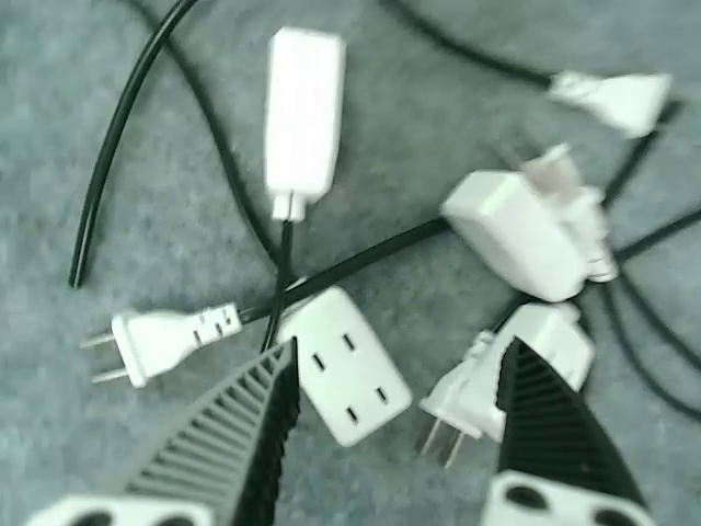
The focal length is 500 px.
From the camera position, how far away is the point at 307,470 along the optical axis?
0.184 meters

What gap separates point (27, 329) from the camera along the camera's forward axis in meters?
0.160

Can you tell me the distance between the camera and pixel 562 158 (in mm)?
157

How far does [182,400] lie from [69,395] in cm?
3.7

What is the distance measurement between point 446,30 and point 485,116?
0.029 meters

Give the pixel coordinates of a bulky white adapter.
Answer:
(527,237)

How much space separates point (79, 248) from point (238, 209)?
0.162 feet

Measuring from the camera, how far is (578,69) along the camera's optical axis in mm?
152

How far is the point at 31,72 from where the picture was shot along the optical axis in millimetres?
141

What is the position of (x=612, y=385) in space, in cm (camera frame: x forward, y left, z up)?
(18.5, -10.1, -4.6)

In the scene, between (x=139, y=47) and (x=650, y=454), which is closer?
(x=139, y=47)

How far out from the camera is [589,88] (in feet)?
0.506

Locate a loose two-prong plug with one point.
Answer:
[164, 340]

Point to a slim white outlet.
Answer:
[302, 111]

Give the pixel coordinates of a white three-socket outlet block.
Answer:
(344, 377)

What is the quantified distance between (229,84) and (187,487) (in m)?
0.112

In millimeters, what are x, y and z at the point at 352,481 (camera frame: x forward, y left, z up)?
(189, -4, -84)

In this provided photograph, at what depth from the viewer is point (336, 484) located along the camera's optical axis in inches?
7.42

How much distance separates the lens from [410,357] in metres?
0.176
